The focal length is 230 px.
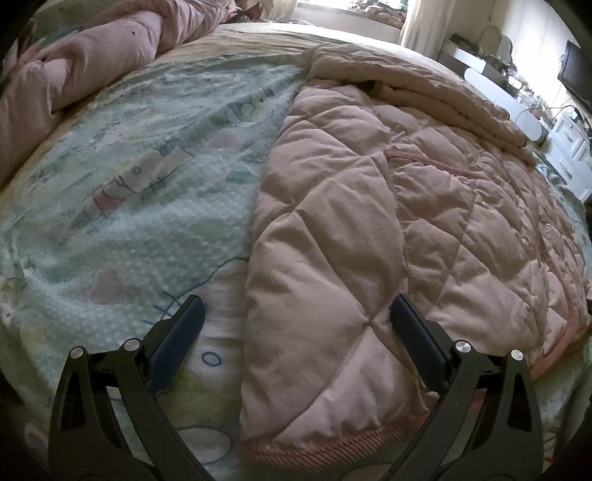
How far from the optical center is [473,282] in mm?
96

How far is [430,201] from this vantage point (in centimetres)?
12.6

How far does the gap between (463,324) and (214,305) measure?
126 millimetres

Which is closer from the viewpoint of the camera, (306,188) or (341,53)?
(306,188)

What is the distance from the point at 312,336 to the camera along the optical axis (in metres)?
0.077

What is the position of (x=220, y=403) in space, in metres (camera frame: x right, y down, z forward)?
(-0.034, 0.076, 0.078)

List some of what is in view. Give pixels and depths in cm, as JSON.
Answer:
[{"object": "pink quilted coat", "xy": [370, 237], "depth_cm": 10.2}, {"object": "bed", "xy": [141, 192], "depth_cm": 15.5}]

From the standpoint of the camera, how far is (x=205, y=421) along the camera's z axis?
0.071 metres

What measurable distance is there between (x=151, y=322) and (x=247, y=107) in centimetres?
24.7

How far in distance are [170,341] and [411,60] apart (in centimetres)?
119.6

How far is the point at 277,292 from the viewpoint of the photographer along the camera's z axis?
0.087m

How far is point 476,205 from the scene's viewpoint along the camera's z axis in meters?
0.129

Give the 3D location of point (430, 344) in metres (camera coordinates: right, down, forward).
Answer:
(0.050, 0.040, 0.066)

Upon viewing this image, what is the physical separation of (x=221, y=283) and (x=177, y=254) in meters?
0.035

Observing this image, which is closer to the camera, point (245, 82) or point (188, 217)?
point (188, 217)

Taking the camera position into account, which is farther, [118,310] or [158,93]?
[158,93]

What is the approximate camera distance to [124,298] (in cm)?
10.2

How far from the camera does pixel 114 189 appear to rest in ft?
0.506
